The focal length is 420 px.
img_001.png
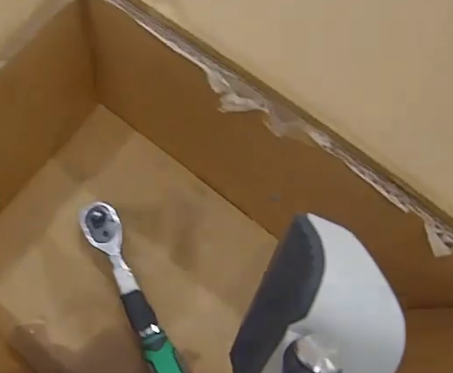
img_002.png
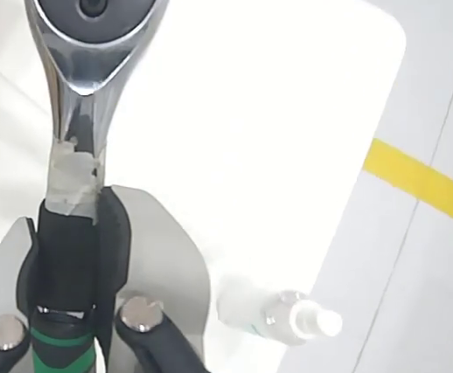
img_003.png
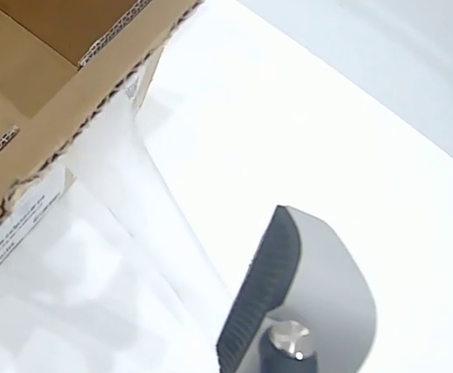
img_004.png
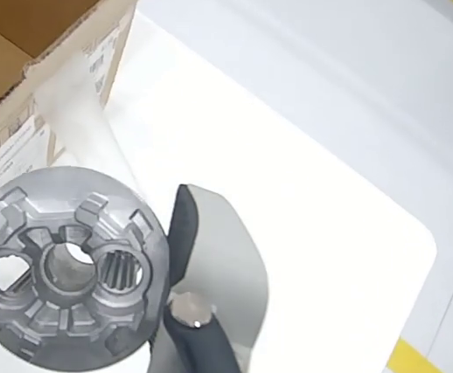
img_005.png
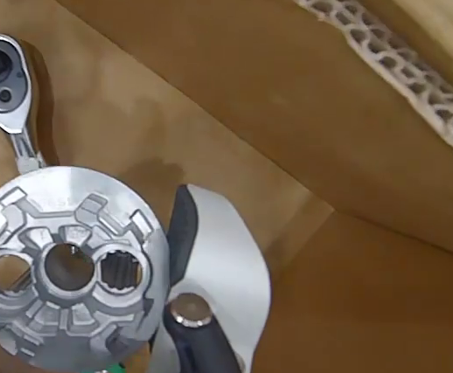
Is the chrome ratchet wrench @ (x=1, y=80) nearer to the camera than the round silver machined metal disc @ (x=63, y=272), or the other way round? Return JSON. {"answer": "round silver machined metal disc"}
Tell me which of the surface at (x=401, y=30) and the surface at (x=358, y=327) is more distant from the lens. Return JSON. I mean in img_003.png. {"answer": "surface at (x=401, y=30)"}
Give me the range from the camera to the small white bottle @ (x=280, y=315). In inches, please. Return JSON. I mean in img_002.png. {"answer_in": 12.2}
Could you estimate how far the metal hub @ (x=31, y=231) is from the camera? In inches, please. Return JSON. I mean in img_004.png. {"answer_in": 3.7}
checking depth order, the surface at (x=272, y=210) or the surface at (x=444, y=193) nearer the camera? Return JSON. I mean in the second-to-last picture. {"answer": "surface at (x=272, y=210)"}
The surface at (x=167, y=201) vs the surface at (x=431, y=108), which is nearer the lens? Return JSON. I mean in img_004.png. {"answer": "surface at (x=167, y=201)"}
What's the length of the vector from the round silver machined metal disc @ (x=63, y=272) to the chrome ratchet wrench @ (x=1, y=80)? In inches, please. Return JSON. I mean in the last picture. {"answer_in": 4.8}
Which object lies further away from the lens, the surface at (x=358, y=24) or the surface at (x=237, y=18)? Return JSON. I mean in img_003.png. {"answer": "surface at (x=358, y=24)"}
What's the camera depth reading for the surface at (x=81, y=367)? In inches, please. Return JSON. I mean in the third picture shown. {"answer_in": 11.8}
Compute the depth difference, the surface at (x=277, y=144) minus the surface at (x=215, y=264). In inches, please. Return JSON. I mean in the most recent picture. {"answer_in": 4.6}
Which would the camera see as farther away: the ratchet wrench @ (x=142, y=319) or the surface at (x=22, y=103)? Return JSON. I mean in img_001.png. {"answer": "ratchet wrench @ (x=142, y=319)"}
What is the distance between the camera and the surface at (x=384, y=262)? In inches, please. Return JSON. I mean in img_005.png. {"answer_in": 8.5}
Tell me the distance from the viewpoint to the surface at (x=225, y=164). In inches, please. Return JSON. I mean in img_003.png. {"answer_in": 15.8}
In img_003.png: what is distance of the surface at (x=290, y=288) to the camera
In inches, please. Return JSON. {"answer_in": 3.5}
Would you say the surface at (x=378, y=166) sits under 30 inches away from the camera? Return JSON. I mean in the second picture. {"answer": false}
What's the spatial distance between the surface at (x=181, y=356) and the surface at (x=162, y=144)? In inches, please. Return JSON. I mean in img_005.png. {"answer_in": 6.4}
